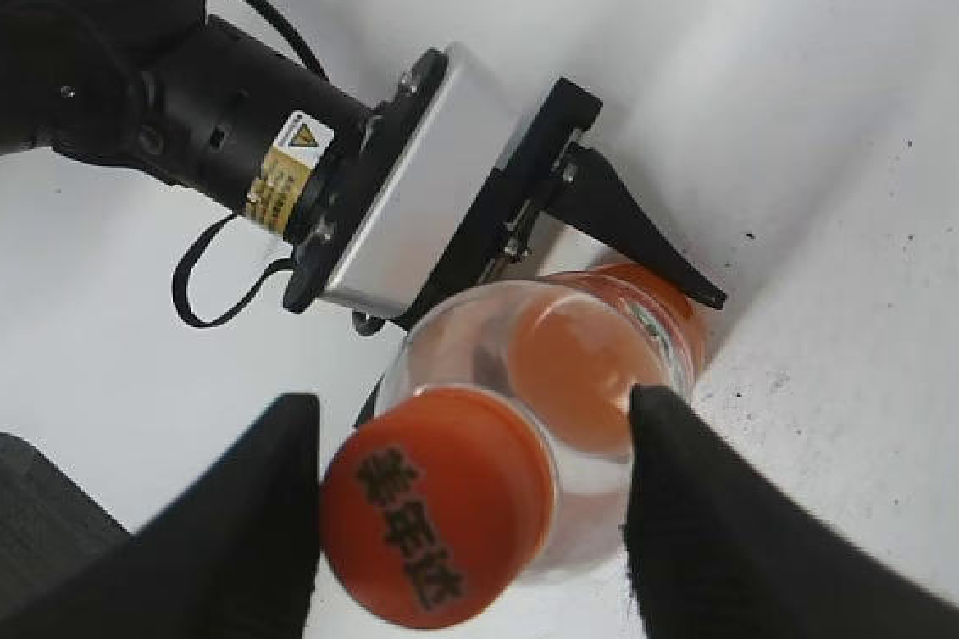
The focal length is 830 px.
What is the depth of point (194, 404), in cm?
40.6
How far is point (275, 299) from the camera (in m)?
0.39
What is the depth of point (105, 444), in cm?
42.4
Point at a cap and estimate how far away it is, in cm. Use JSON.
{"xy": [434, 505], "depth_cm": 10.5}
